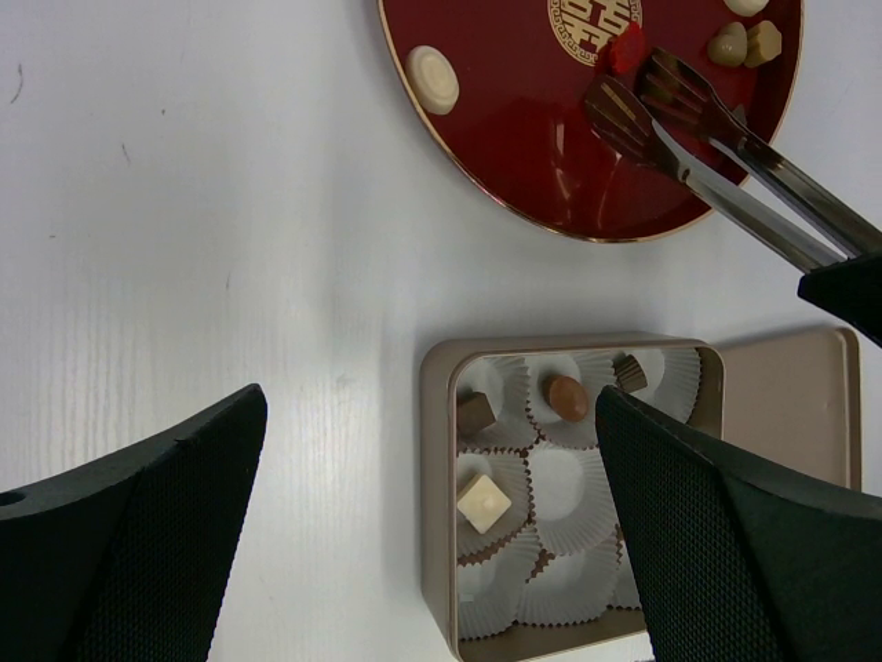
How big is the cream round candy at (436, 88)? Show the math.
Physical span ≈ 3.9 cm
Edges: (416, 47), (448, 111)
Apparent span = √((448 − 416)² + (111 − 47)²) = 72 px
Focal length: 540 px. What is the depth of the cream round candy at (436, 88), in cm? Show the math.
Depth = focal length × physical span / apparent span = 540 × 3.9 / 72 = 29.2 cm
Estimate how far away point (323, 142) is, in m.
0.302
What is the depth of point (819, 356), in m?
0.434
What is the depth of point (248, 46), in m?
0.286
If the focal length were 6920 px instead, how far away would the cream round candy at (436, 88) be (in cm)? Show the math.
Depth = focal length × physical span / apparent span = 6920 × 3.9 / 72 = 374.8 cm
